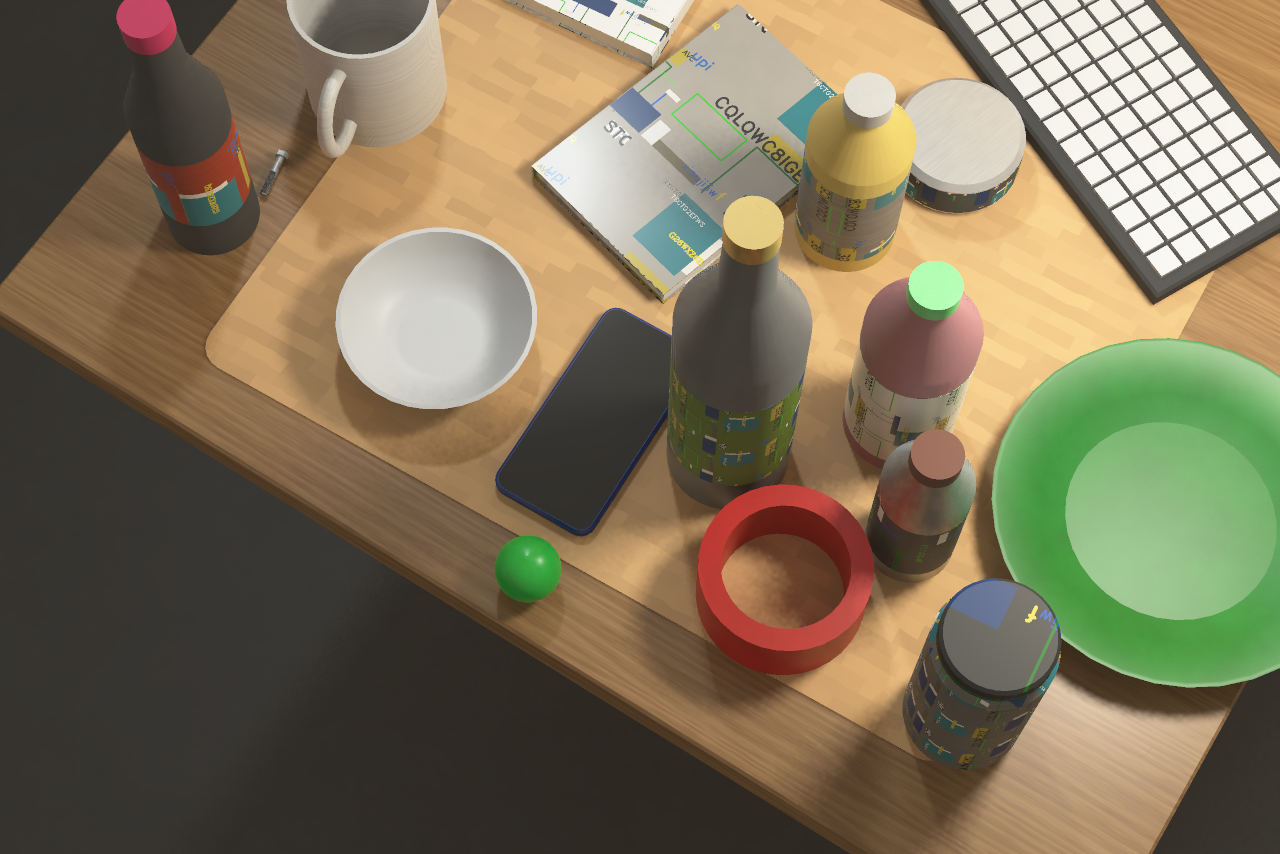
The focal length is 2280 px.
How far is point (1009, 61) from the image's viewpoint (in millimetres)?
1495

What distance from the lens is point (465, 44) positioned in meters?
1.518

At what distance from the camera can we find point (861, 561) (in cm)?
132.7

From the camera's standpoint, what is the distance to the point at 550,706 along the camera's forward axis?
2.283 metres

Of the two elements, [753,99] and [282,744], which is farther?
[282,744]

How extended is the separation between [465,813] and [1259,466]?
42.03 inches

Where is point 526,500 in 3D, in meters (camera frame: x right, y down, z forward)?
(-0.069, 0.045, 1.383)

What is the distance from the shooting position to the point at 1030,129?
148.0 centimetres

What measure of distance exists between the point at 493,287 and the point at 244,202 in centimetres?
16.4

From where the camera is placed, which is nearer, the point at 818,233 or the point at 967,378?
the point at 967,378

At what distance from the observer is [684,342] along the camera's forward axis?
4.007 ft

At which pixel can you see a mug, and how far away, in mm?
[373,82], 1414 mm

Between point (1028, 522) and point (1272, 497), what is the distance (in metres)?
0.154

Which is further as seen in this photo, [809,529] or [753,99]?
[753,99]

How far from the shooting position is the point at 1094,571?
4.501ft

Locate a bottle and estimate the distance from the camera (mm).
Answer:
(920, 506), 1275 mm

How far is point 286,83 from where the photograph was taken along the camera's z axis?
1506 millimetres

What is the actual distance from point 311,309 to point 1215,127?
0.595 meters

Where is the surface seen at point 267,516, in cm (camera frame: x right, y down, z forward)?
(-38.6, 9.3, 235.9)
